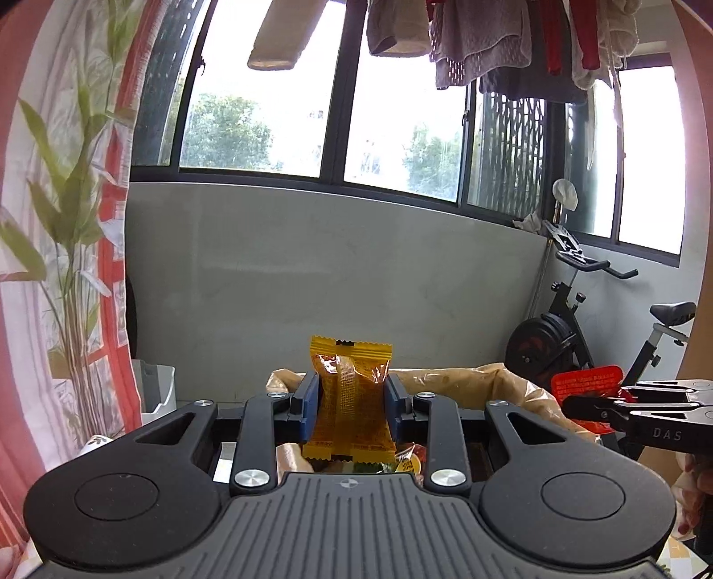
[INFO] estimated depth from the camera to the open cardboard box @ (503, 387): 0.39 m.
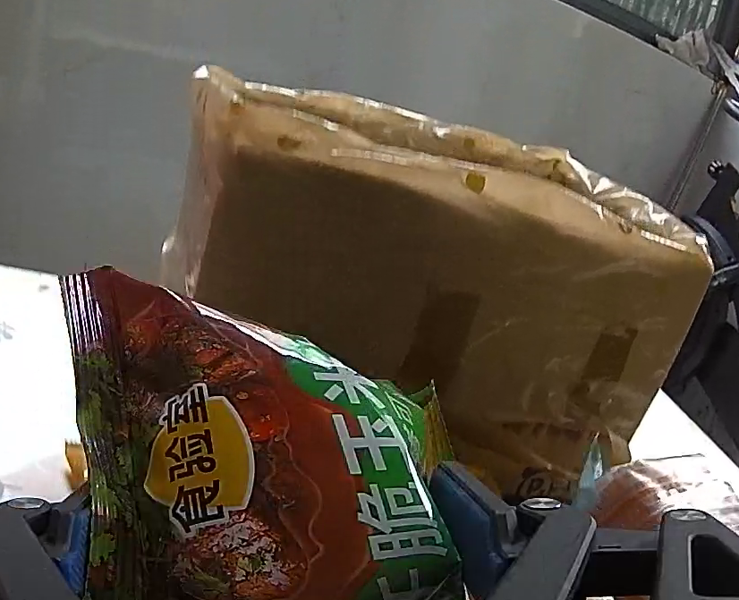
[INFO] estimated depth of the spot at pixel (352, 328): 0.32 m.
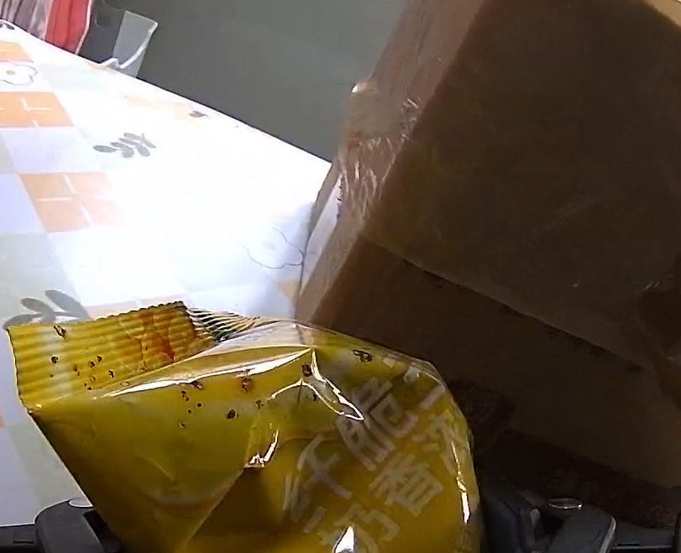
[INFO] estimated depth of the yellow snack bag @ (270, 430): 0.09 m.
